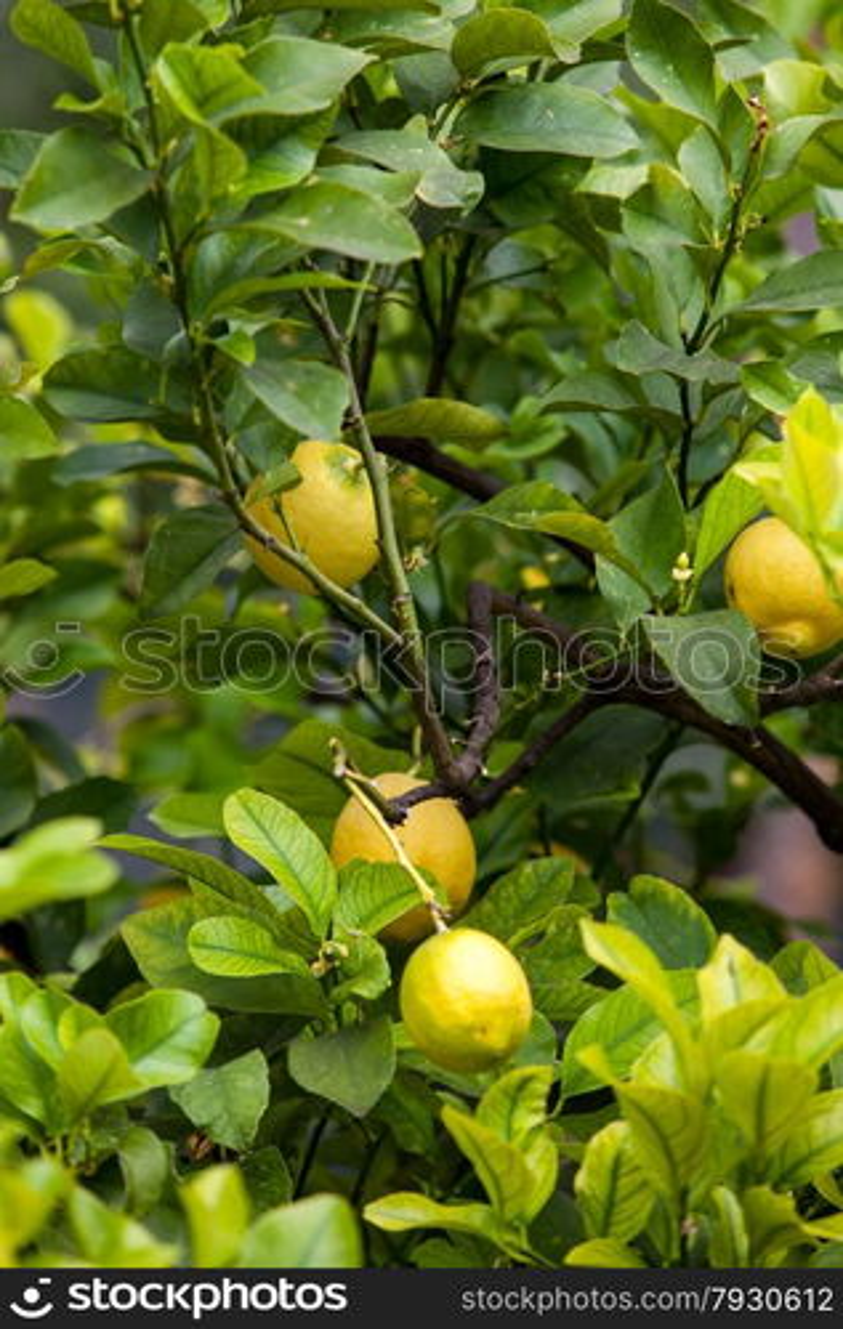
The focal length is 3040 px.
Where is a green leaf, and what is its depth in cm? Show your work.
Location: (184, 974)
Edge pixels: (123, 926), (323, 1016)
Size in pixels = √((323 - 123)² + (1016 - 926)²) = 219 px
Real size ≈ 9.5 cm
Distance = focal length × real size / size in pixels = 3040 × 9.5 / 219 = 131.9 cm
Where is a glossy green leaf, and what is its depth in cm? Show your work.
Location: (546, 120)
Edge pixels: (461, 115), (634, 131)
Size in pixels = √((634 - 461)² + (131 - 115)²) = 174 px
Real size ≈ 8.0 cm
Distance = focal length × real size / size in pixels = 3040 × 8.0 / 174 = 139.8 cm
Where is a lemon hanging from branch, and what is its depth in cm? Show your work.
Location: (320, 519)
Edge pixels: (301, 591), (339, 445)
Size in pixels = √((339 - 301)² + (591 - 445)²) = 151 px
Real size ≈ 7.0 cm
Distance = focal length × real size / size in pixels = 3040 × 7.0 / 151 = 140.9 cm
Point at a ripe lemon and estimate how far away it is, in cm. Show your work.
Location: (421, 846)
Edge pixels: (349, 798), (466, 899)
Size in pixels = √((466 - 349)² + (899 - 798)²) = 155 px
Real size ≈ 6.9 cm
Distance = focal length × real size / size in pixels = 3040 × 6.9 / 155 = 135.3 cm
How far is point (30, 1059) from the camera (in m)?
1.22
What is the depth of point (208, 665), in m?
1.56
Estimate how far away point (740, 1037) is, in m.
1.14
